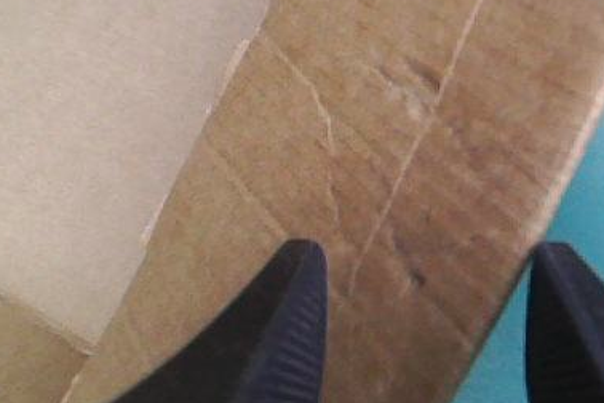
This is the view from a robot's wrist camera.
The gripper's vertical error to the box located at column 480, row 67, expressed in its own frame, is 1.2 inches up.
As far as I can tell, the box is 5.3 inches from the camera.
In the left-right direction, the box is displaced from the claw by 0.4 inches to the right.
